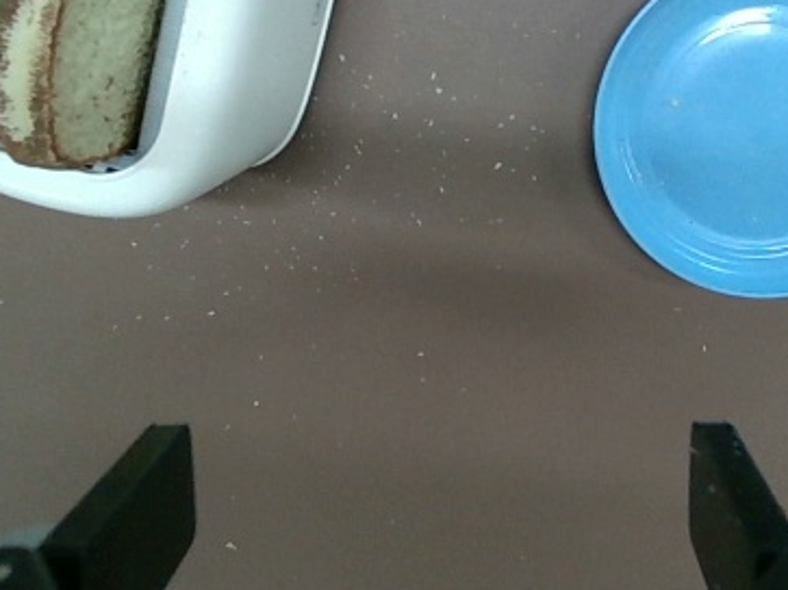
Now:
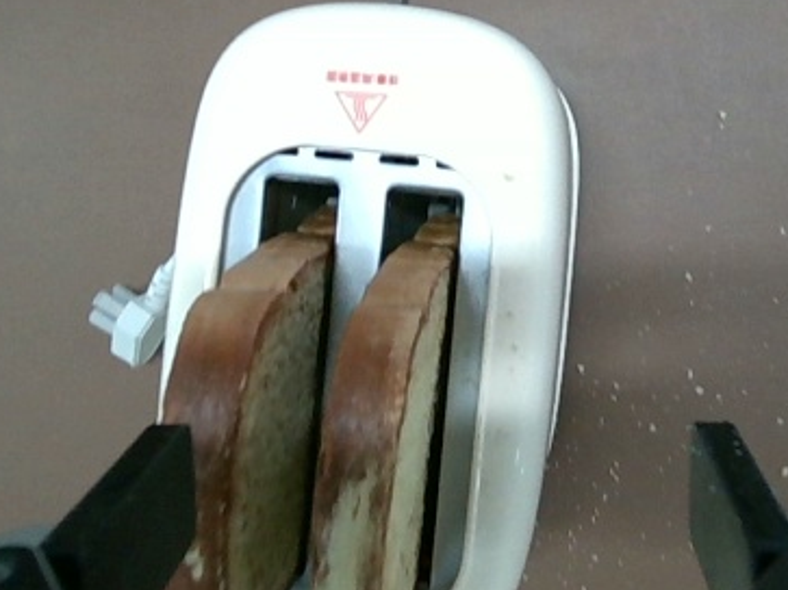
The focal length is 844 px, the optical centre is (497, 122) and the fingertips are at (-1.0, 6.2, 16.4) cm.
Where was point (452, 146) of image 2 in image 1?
out of view
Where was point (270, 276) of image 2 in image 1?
out of view
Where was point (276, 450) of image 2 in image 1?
out of view
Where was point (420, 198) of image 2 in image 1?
out of view
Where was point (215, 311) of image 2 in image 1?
out of view
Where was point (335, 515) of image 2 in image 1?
[14, 22]
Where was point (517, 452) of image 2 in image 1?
[214, 52]
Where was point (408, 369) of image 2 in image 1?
out of view
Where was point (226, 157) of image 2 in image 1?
out of view
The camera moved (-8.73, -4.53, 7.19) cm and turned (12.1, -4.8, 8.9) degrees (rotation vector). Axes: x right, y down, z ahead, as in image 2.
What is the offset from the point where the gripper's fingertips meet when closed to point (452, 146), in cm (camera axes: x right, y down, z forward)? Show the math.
In image 1: out of view, so can't triangulate
Estimated depth ≈ 26.9 cm
Right of the camera = (x − centre x) × depth ÷ focal length = (452 − 497) × 26.9 ÷ 844 = -1.4 cm
Down from the camera = (y − centre y) × depth ÷ focal length = (146 − 122) × 26.9 ÷ 844 = 0.8 cm
Offset = (right, down, depth) − fingertips = (-1.4, 0.8, 26.9) − (-1.0, 6.2, 16.4) = (-0.4, -5.4, 10.5) cm
Between the fingers? no
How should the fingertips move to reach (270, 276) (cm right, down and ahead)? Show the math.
In image 1: out of view, so can't triangulate
Estimated depth ≈ 23.7 cm
Right of the camera = (x − centre x) × depth ÷ focal length = (270 − 497) × 23.7 ÷ 844 = -6.4 cm
Down from the camera = (y − centre y) × depth ÷ focal length = (276 − 122) × 23.7 ÷ 844 = 4.3 cm
Offset = (right, down, depth) − fingertips = (-6.4, 4.3, 23.7) − (-1.0, 6.2, 16.4) = (-5.4, -1.9, 7.3) cm
Between the fingers? no
